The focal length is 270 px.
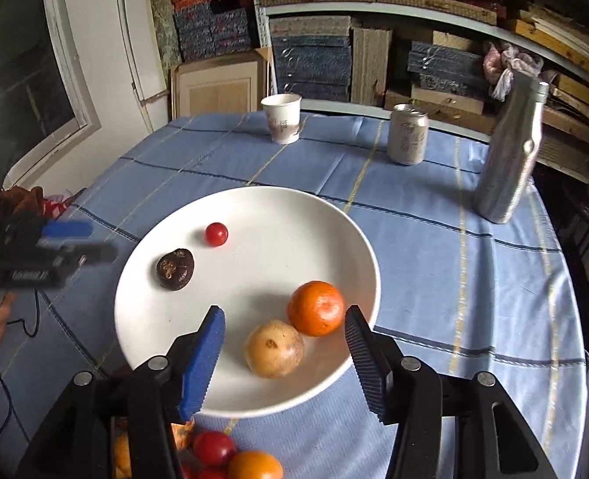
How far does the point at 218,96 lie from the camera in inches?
49.78

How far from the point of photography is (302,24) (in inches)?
38.88

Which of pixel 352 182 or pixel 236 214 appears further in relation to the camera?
pixel 352 182

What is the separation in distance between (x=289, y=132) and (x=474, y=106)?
1.022 m

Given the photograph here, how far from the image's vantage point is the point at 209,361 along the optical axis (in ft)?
0.291

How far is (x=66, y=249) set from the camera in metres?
0.147

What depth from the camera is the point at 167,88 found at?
1354 mm

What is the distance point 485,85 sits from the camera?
82.4cm

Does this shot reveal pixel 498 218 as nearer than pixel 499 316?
No

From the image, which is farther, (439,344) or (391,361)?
(439,344)

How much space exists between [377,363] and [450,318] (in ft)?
0.632

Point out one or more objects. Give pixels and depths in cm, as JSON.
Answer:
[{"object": "red cherry tomato", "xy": [217, 234], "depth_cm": 29.0}, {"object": "yellowish round fruit", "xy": [274, 348], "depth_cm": 18.2}, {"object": "orange fruit", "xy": [255, 472], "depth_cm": 12.6}, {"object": "white plate", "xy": [342, 225], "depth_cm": 28.1}, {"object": "paper cup", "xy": [282, 117], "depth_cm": 45.0}, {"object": "dark brown fruit", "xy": [176, 269], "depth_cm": 25.5}]

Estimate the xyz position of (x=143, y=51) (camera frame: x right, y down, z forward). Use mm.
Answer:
(-843, -1076, 1078)

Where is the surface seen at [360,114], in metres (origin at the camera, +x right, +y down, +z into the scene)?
(0.333, -0.619, 1.214)

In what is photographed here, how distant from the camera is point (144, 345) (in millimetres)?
207

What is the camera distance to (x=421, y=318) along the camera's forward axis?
23.0cm

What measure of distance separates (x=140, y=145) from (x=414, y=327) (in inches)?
26.72

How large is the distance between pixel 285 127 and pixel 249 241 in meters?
0.265
